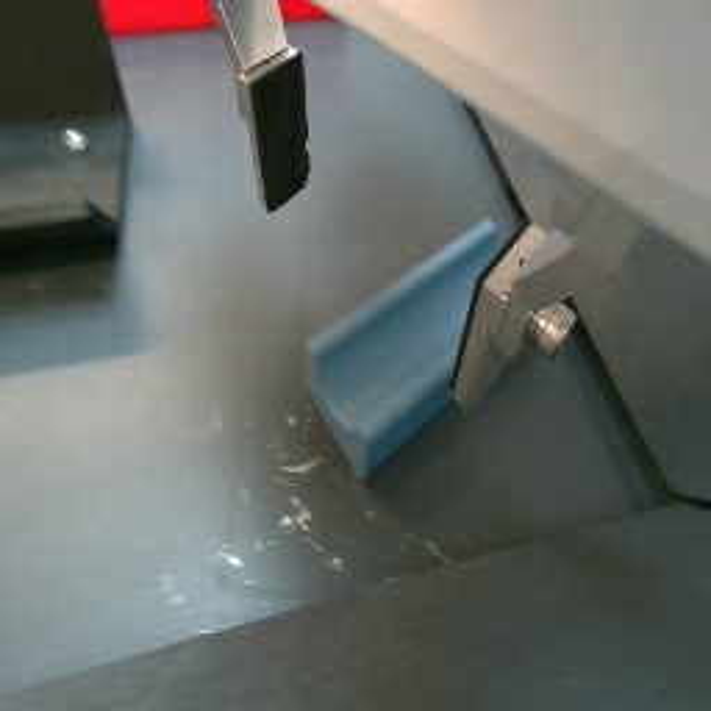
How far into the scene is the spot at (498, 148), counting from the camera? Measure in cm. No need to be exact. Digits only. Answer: 25
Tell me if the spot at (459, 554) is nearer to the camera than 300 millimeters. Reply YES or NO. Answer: YES.
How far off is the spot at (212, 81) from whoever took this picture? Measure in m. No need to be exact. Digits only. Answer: 0.28
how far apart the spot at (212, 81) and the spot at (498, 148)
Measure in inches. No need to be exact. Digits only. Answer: 7
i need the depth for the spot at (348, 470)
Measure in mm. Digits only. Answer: 162
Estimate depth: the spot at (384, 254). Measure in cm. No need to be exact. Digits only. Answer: 22
